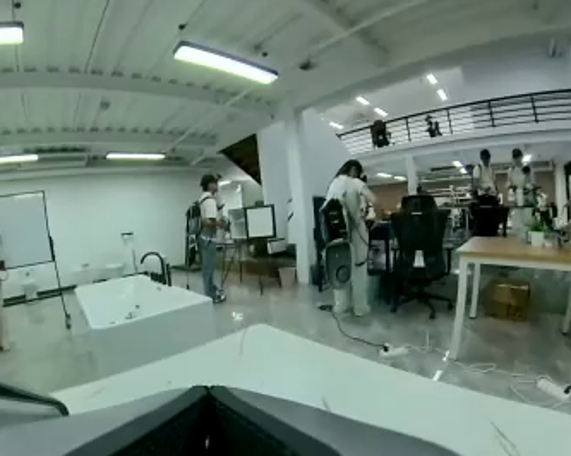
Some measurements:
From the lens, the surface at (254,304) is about 3.07 meters away.
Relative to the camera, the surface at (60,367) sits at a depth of 1.49 meters.
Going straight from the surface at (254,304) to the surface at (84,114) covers 3.58 meters.
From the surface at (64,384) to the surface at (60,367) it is 0.32 meters.
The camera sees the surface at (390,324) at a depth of 2.33 meters.
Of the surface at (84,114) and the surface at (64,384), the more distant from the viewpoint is the surface at (84,114).
